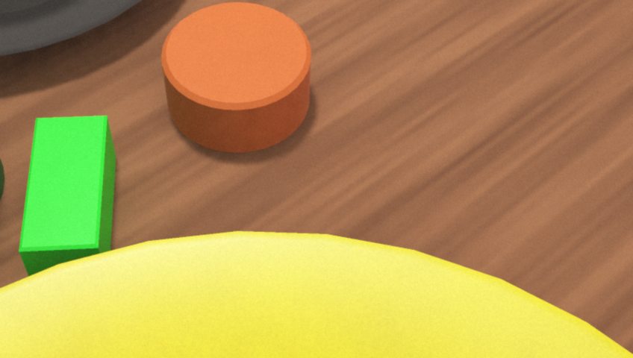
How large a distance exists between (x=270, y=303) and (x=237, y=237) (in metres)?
0.019

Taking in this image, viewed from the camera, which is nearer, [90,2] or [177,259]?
[177,259]

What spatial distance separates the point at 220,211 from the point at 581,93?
12.3cm

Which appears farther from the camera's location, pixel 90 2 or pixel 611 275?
pixel 90 2

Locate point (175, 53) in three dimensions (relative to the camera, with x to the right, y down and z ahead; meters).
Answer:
(-0.042, -0.037, 0.285)

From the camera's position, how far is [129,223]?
0.902 ft

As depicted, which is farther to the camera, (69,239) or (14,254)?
(14,254)

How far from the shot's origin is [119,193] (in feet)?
0.922

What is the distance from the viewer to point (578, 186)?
288 millimetres

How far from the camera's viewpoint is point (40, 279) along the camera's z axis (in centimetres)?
23.4

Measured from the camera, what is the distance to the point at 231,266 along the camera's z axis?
0.791 ft

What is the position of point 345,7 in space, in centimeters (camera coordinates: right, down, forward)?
(1.0, -5.9, 33.2)

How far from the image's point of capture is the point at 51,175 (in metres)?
0.259

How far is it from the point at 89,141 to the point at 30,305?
54 mm

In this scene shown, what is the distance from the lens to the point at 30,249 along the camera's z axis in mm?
245

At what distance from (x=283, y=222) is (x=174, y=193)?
0.110ft

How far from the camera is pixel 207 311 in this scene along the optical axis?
0.238 metres
